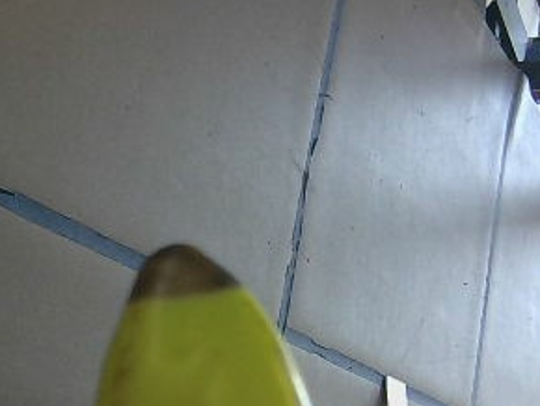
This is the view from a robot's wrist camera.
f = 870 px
By what amount is the spot at (447, 71) deeper than the spot at (218, 142)? Measure in cm. Answer in a sentence.
=> The depth gap between the spot at (218, 142) and the farther spot at (447, 71) is 33.2cm.
By what amount is the spot at (440, 276) deeper than the spot at (88, 352)? Measure in cm. Answer in a sentence.
=> The depth gap between the spot at (88, 352) and the farther spot at (440, 276) is 41.5cm.
By what amount is the spot at (405, 133) deeper than the spot at (237, 393)? Measure in cm. Answer in a sentence.
=> The depth gap between the spot at (237, 393) and the farther spot at (405, 133) is 65.8cm.
Quick one: depth of the spot at (367, 189)? Measure in cm. Answer in a sentence.
=> Relative to the camera, the spot at (367, 189) sits at a depth of 70.8cm.
The spot at (237, 393) is how far from the spot at (218, 142)? Measure in cm. Answer in a sentence.
=> The distance of the spot at (218, 142) from the spot at (237, 393) is about 41.9cm.
